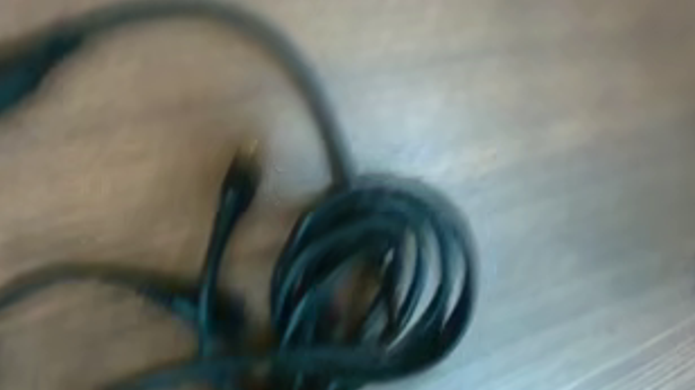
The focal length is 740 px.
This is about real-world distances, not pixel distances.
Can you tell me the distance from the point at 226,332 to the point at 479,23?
183mm

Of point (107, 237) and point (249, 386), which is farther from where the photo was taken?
point (249, 386)

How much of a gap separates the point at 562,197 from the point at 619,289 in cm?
6.5

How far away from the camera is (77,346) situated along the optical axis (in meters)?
0.236

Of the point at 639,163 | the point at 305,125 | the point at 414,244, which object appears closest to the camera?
the point at 305,125

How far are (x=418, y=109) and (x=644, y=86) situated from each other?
0.161 meters

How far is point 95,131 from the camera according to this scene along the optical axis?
0.245m

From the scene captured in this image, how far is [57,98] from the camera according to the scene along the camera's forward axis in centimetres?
23.9

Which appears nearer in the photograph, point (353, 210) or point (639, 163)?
point (353, 210)

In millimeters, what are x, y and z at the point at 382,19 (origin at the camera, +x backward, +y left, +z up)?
(-312, -15, 73)

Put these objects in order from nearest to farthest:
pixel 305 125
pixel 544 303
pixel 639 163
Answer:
pixel 305 125 → pixel 544 303 → pixel 639 163

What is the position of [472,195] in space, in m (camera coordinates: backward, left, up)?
(-0.334, -0.057, 0.000)

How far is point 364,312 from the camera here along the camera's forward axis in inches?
11.67

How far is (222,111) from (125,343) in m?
0.089

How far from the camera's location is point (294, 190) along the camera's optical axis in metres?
0.284

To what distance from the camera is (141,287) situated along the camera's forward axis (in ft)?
0.816

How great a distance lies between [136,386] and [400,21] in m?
0.182

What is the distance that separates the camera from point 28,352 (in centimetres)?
22.8

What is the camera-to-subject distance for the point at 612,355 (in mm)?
383

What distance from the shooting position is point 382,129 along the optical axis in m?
0.309

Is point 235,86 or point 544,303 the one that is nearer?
point 235,86

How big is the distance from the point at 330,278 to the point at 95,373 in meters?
0.093

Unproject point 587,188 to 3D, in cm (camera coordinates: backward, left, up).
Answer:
(-37.7, -12.4, 0.3)
